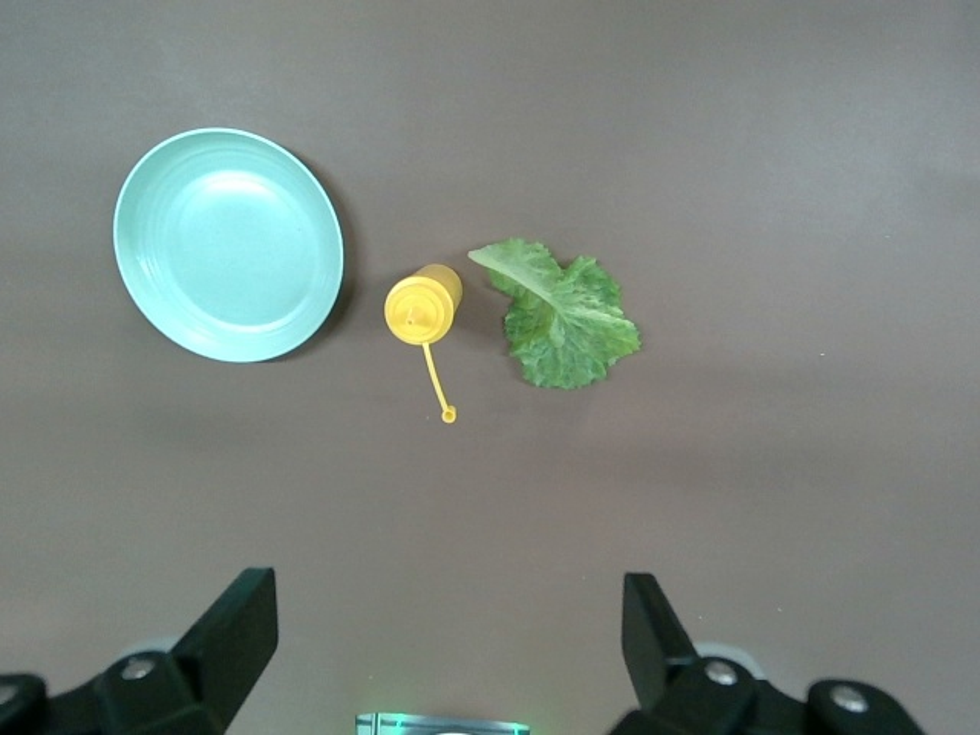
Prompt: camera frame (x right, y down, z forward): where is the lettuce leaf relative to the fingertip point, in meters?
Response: 0.077, -0.097, 0.370

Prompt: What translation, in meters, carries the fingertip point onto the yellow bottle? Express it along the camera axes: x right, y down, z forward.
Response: -0.036, -0.107, 0.231

